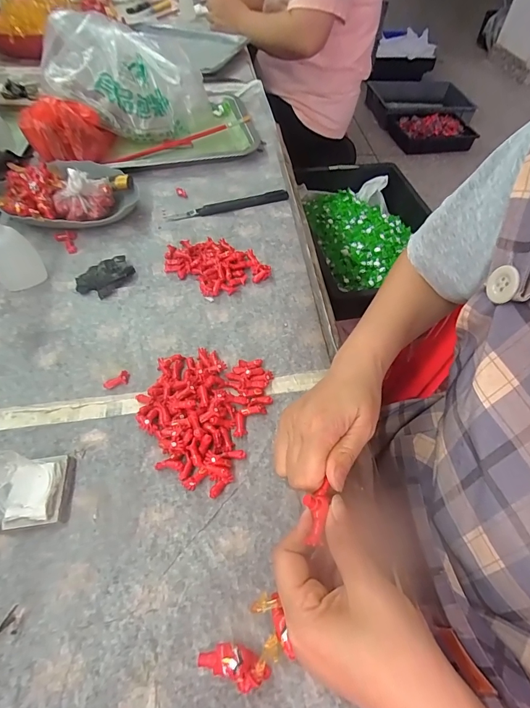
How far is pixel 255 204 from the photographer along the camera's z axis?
19.82 inches

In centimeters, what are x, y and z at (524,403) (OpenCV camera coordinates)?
(15.4, 2.9, 21.6)

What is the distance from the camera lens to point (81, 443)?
32.0cm

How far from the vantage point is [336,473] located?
24.6cm

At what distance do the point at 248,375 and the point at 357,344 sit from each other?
4.03 inches

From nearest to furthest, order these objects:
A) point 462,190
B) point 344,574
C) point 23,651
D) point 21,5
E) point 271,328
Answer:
point 344,574, point 23,651, point 462,190, point 271,328, point 21,5

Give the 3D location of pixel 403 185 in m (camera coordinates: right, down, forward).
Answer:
(0.343, -0.414, 0.911)

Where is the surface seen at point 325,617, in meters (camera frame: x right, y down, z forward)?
(0.032, 0.137, 0.197)

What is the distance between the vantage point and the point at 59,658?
24.0 cm

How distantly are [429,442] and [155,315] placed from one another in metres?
0.308

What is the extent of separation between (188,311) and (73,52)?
42.2 centimetres

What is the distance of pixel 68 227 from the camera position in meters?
0.462

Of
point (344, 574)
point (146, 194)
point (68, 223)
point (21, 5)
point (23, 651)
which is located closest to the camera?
point (344, 574)

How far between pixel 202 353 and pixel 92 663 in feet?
0.765

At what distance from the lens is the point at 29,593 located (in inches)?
10.20

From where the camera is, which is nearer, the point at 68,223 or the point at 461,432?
the point at 461,432

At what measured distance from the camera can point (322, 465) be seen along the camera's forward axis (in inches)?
9.79

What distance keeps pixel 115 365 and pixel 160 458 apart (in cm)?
10.6

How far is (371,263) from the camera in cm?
79.1

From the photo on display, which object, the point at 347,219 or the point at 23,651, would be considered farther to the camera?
the point at 347,219

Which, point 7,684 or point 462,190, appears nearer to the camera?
point 7,684

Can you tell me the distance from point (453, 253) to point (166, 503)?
30.2 cm

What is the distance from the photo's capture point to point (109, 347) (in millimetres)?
377
